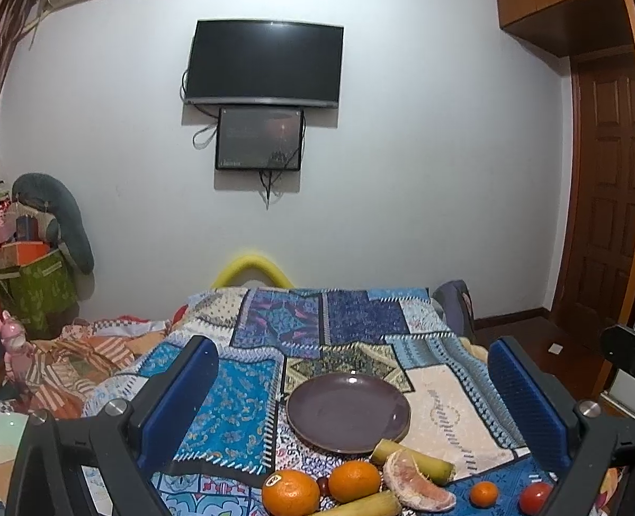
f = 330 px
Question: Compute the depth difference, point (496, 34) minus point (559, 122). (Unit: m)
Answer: -0.23 m

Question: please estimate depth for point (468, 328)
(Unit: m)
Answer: 1.60 m

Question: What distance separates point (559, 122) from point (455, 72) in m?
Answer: 0.97 m

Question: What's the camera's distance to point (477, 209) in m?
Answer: 1.75 m

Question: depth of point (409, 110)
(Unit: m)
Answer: 1.54 m

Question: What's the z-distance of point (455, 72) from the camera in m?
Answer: 1.52 m

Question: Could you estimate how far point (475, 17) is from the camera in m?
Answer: 1.43 m

